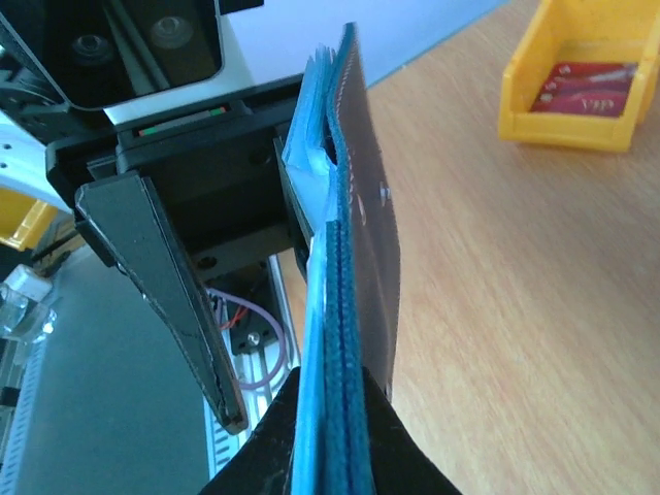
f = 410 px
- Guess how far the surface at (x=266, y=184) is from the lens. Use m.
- 0.152m
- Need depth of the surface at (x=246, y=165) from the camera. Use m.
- 0.140m
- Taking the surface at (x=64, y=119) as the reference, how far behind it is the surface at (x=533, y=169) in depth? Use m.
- 0.216m
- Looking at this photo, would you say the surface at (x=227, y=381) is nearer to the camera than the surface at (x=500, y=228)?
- yes
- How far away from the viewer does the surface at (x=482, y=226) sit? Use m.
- 0.425m
